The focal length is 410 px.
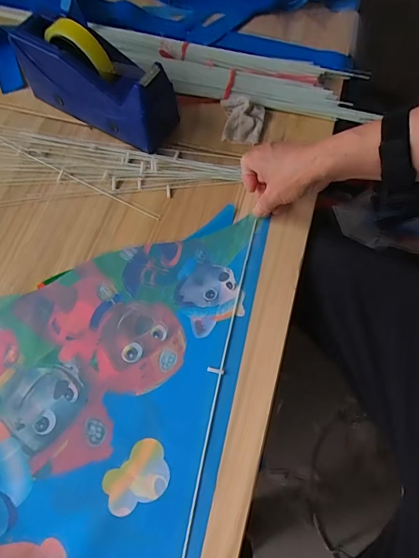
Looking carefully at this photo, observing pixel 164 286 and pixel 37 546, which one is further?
pixel 164 286

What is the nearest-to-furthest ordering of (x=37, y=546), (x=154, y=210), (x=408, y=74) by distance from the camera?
1. (x=37, y=546)
2. (x=154, y=210)
3. (x=408, y=74)

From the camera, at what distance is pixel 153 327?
446 millimetres

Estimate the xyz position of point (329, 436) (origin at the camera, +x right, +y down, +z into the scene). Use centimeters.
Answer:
(25.3, 33.3, 86.9)

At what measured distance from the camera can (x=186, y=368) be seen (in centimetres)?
43.0

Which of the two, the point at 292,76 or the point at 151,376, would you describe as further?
the point at 292,76

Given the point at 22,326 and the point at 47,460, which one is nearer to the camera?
the point at 47,460

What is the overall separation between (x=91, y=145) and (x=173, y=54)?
189 millimetres

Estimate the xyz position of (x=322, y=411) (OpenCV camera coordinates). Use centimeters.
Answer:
(24.3, 28.6, 88.3)

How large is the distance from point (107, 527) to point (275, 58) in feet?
1.977

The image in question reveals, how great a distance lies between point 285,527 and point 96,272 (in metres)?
0.659

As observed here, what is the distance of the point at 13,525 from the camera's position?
14.67 inches

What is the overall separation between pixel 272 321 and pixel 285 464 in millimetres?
521

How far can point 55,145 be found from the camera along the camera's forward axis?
54.6 centimetres

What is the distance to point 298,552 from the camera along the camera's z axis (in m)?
0.786

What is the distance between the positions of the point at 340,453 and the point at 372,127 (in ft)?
2.364

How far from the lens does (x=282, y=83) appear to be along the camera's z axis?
1.838 ft

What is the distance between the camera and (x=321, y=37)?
68.0 cm

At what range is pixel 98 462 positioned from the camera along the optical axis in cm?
39.3

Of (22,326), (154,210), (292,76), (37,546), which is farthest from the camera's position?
(292,76)

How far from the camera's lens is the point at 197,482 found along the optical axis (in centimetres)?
38.9

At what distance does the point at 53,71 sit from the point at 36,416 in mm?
402

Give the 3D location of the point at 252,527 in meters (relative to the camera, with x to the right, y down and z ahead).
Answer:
(0.084, 0.483, 0.797)
